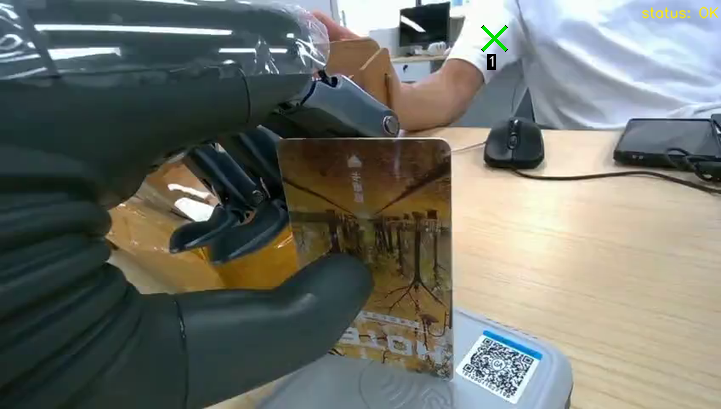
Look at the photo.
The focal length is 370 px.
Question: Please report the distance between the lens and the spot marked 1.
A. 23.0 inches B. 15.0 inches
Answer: A

